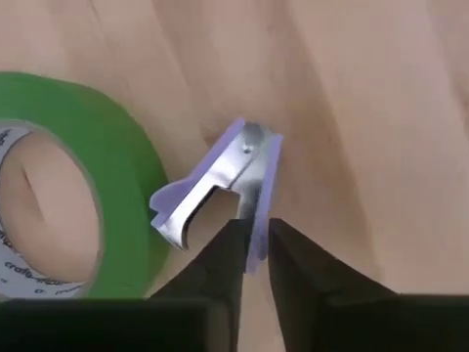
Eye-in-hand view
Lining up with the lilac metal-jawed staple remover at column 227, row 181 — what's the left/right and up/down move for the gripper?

Left 1.0 cm, up 1.4 cm.

